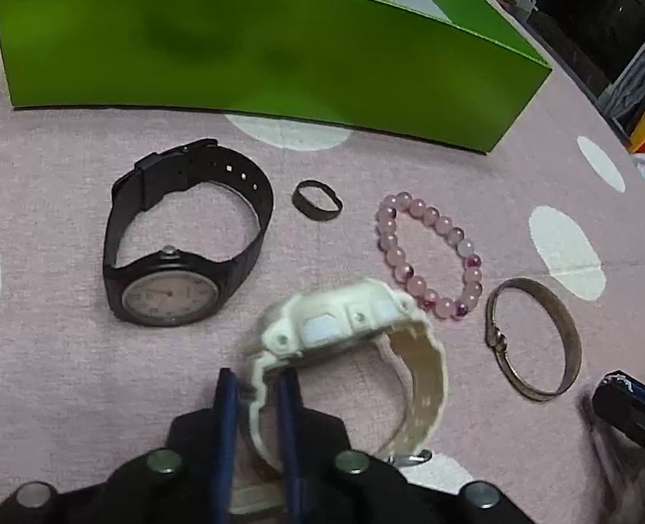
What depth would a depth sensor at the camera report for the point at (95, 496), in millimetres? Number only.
66
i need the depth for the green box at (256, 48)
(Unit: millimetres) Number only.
164
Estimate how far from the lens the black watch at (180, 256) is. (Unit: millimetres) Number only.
111
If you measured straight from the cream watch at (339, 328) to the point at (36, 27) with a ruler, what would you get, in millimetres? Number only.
163
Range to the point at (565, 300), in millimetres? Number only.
212
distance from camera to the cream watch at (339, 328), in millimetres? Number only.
112
